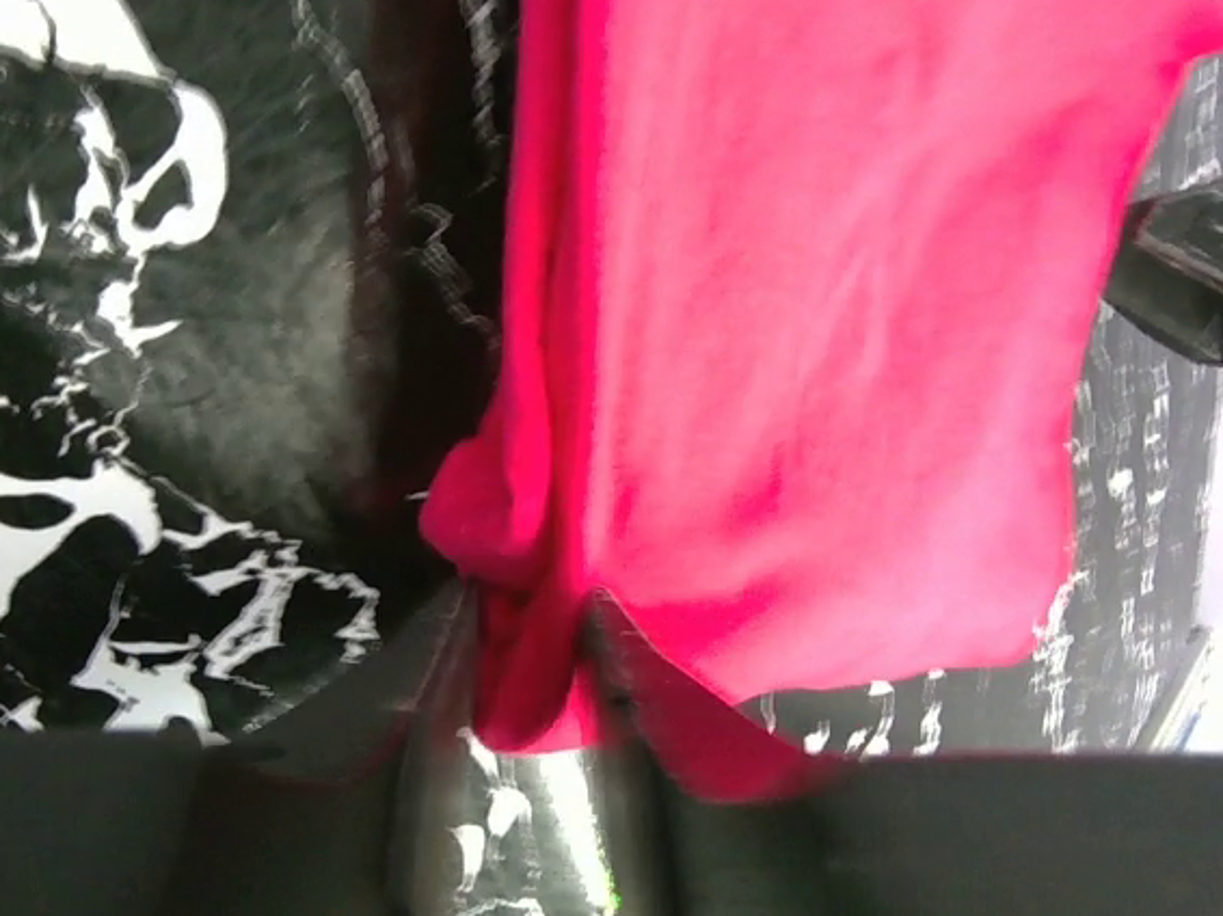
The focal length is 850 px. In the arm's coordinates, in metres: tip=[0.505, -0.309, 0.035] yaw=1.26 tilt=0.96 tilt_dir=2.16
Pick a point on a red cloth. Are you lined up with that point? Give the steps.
Red cloth: pixel (817, 206)
Where the gripper would land, going straight down: (528, 603)
Gap right in the picture ≈ 0.078 m
Gap up in the picture ≈ 0.075 m
Picture right, in the arm's axes = (cos(yaw), sin(yaw)) = (cos(1.26), sin(1.26)) = (0.306, 0.952)
Picture up, in the arm's axes = (-sin(yaw), cos(yaw)) = (-0.952, 0.306)
Move = gap right × picture right + gap up × picture up = 0.078 × (0.306, 0.952) + 0.075 × (-0.952, 0.306) = (-0.048, 0.097) m
New position = tip + move = (0.505, -0.309) + (-0.048, 0.097) = (0.457, -0.212) m
Distance to move = √((-0.048)² + 0.097²) = 0.108 m
Lined up (within 0.02 m)? 0.108 ≥ 0.02, so no
